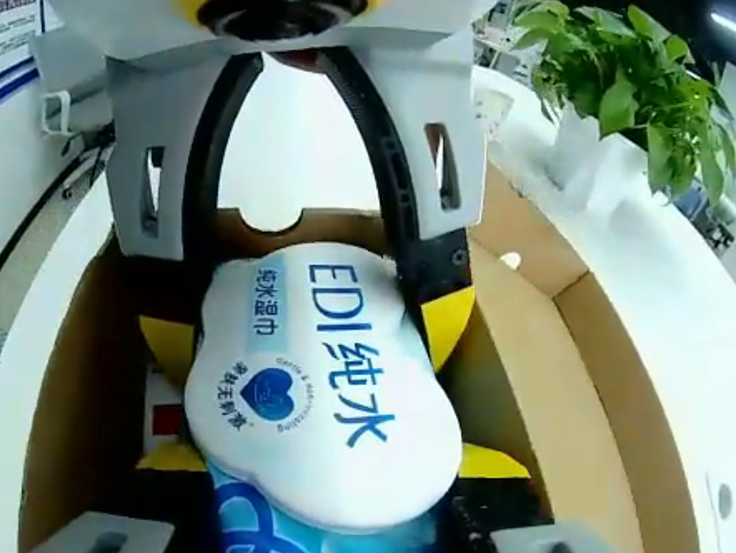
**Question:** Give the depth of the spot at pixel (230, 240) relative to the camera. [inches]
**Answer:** 6.0 in

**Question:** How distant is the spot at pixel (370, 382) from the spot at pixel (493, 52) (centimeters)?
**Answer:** 631.3 cm

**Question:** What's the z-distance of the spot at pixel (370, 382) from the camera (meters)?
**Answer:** 0.092 m

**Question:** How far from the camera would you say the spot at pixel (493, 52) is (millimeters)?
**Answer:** 4713 mm

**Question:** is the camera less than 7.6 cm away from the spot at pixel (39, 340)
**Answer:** no

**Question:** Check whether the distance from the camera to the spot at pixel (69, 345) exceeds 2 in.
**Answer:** yes

